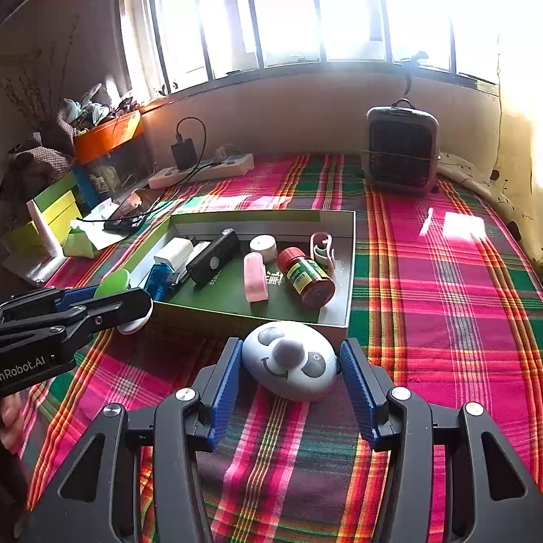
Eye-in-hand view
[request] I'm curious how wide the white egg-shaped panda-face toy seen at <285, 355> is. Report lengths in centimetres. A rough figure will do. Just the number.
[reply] 4
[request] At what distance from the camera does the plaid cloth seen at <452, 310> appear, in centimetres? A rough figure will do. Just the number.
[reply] 20
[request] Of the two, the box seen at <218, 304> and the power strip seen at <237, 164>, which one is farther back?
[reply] power strip
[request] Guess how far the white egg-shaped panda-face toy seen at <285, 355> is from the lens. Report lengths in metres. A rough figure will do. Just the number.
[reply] 0.10
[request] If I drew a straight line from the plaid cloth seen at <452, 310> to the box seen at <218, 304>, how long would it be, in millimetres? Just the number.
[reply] 217
